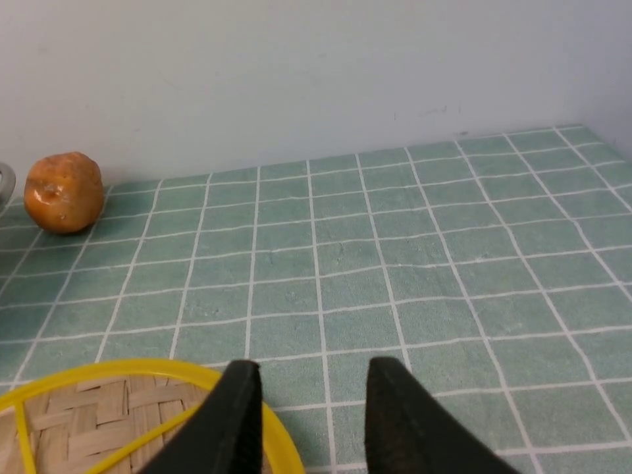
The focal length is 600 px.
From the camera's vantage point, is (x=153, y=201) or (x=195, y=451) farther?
(x=153, y=201)

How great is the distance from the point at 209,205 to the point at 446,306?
0.787ft

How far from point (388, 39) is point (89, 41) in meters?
0.25

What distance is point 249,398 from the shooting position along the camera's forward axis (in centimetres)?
9.8

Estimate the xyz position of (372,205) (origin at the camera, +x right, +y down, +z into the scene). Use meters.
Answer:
(0.047, -0.027, 0.500)

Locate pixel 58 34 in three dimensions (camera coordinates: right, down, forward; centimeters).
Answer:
(-21.6, -16.9, 49.7)

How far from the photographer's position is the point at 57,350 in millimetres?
379

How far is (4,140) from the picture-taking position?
548mm

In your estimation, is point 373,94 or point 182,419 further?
point 373,94

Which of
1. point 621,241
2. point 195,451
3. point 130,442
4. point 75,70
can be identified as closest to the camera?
point 195,451

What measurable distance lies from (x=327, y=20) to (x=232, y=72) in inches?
3.67

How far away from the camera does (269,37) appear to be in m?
0.51

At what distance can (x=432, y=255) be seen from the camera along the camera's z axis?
430 mm

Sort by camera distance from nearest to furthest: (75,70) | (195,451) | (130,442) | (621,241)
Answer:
(195,451)
(130,442)
(621,241)
(75,70)

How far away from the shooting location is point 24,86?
52.1 cm

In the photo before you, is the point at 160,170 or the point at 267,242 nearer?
the point at 267,242

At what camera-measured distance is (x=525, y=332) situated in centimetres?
35.6

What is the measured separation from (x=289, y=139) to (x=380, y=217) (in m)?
0.14

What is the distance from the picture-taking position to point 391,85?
55.0cm

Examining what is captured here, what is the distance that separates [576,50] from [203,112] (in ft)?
1.11

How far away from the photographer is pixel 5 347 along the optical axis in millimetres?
385

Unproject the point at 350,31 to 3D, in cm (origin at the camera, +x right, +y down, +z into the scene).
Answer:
(2.9, -17.6, 51.8)

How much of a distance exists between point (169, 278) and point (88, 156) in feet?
0.65
